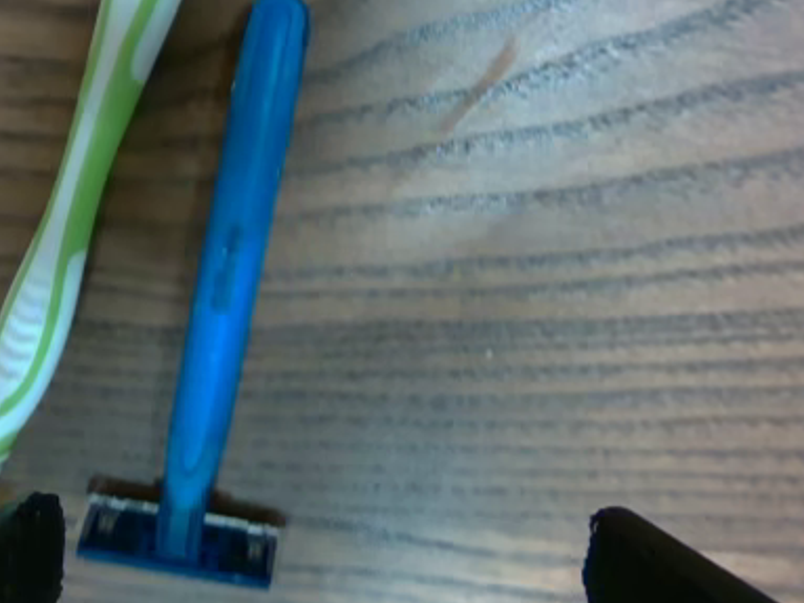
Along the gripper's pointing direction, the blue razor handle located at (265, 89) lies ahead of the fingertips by 0.043 metres.
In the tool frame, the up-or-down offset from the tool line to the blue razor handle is 0.053 metres up.
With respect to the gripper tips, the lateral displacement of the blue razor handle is 0.008 metres left.
